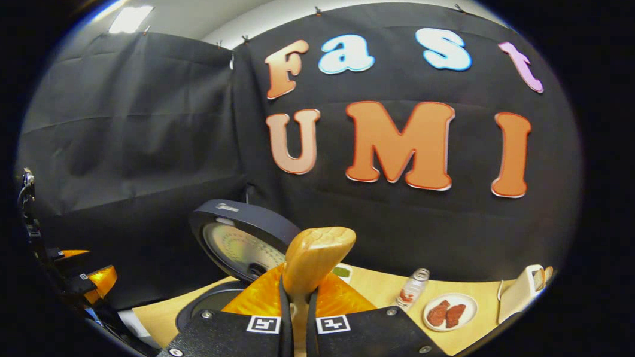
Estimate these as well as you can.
How much further from the camera does the spot at pixel <293, 161> appear to be than the cooker lid located at <239, 246>? Answer: approximately 51.2 cm
Verify: the spot at pixel <428, 85> has smaller depth from the camera than the spot at pixel <168, 170>. Answer: yes
How long would a straight line from the cooker lid located at <239, 246> to the spot at pixel <348, 189> be? Answer: approximately 48.3 cm
Say the depth of the spot at pixel <164, 103>. Answer: approximately 66.3 cm
If I'm looking through this camera, how far away is the spot at pixel <344, 55>? Answer: approximately 58.2 cm
camera distance: the spot at pixel <194, 181> less than the spot at pixel <348, 189>? Answer: no
Can you measure the spot at pixel <293, 161> to the spot at pixel <164, 103>? Answer: approximately 76.3 cm
